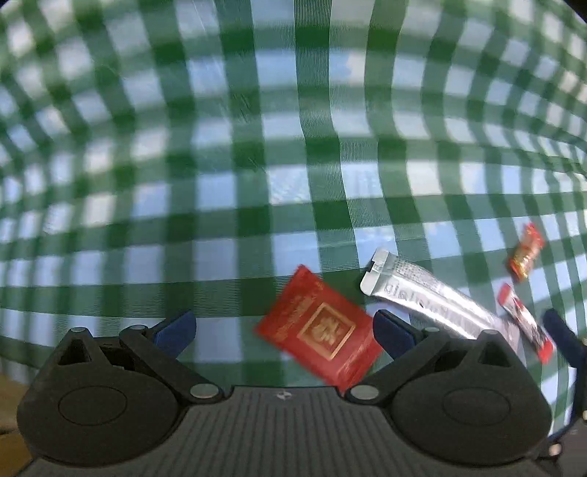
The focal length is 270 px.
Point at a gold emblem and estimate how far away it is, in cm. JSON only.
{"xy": [329, 328], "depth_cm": 17.0}
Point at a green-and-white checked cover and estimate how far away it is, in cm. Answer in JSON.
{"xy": [186, 151], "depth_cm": 20.9}
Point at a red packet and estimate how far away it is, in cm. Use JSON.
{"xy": [312, 321], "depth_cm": 17.2}
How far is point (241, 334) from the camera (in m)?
0.171
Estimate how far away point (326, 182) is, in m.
0.208
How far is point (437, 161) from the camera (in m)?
0.211
